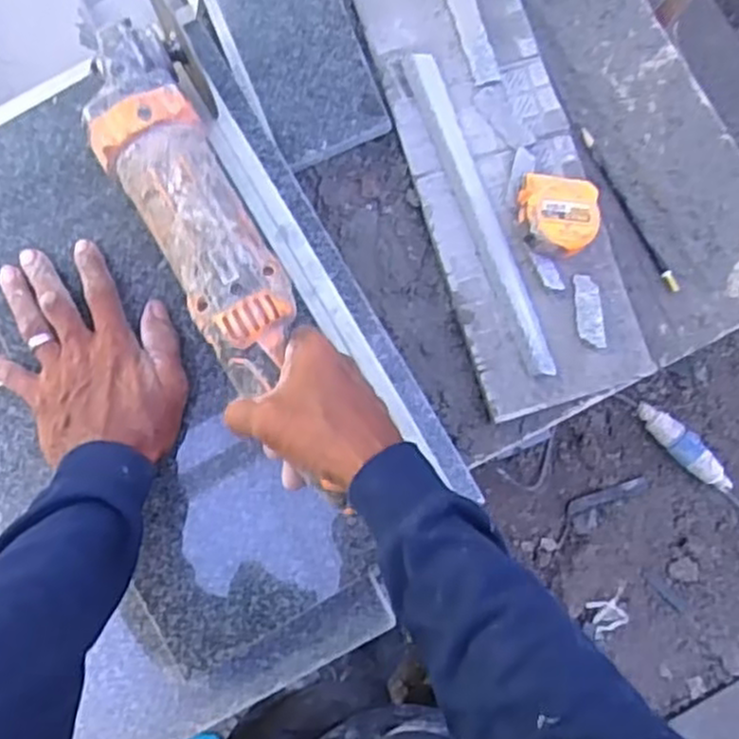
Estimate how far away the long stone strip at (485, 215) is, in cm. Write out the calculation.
Edge pixels: (413, 53), (547, 376)
True size parallel to the image plane ≈ 27.0 cm
Apparent size = sqrt((547 - 413)^2 + (376 - 53)^2) = 350 px
Focal length ≈ 760 px
Distance from the camera = focal length * true size / apparent size = 760 * 27.0 / 350 = 58.6 cm
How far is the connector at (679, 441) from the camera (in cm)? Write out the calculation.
Edge pixels: (640, 402), (729, 490)
True size parallel to the image plane ≈ 21.6 cm
Apparent size = sqrt((729 - 640)^2 + (490 - 402)^2) = 125 px
Distance from the camera = focal length * true size / apparent size = 760 * 21.6 / 125 = 131.3 cm
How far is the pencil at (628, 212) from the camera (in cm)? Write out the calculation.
Edge pixels: (581, 130), (676, 292)
True size parallel to the image plane ≈ 15.0 cm
Apparent size = sqrt((676 - 581)^2 + (292 - 130)^2) = 188 px
Distance from the camera = focal length * true size / apparent size = 760 * 15.0 / 188 = 60.6 cm
